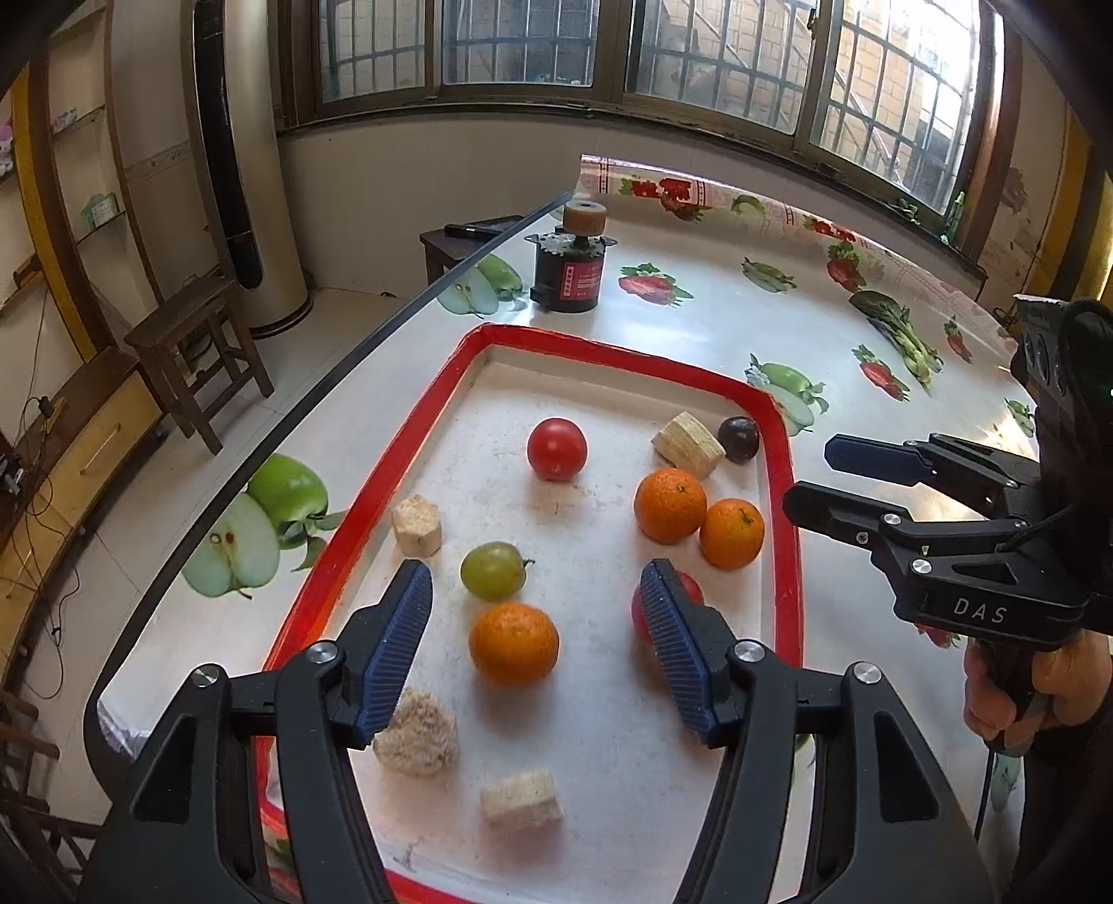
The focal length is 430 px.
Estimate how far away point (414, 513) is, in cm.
19.4
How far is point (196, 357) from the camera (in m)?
1.48
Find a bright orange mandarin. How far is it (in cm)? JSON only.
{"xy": [513, 644], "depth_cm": 14.7}
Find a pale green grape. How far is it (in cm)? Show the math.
Position in the image: (492, 571)
Endpoints: (471, 593), (516, 549)
Span in pixels = √((516 − 471)² + (593 − 549)²) = 63 px
Actual span ≈ 2.7 cm
Distance from the camera = focal length × actual span / span in pixels = 430 × 2.7 / 63 = 18.4 cm
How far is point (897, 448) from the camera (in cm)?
15.3
